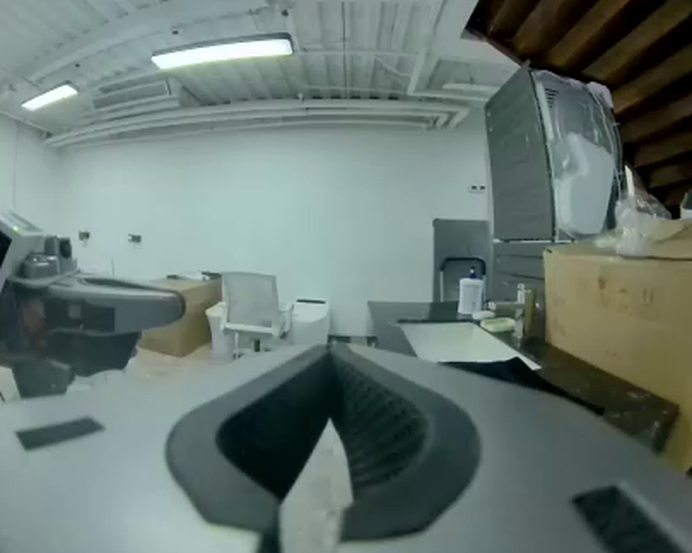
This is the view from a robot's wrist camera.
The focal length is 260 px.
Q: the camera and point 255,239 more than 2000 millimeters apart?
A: Yes.
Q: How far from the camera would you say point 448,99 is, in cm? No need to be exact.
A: 228 centimeters.
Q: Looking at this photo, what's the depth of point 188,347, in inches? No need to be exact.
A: 90 inches.
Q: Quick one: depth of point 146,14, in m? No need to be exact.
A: 0.91 meters.
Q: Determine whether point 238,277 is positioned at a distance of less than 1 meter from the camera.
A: No.
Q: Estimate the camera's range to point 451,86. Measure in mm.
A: 1941 millimeters.
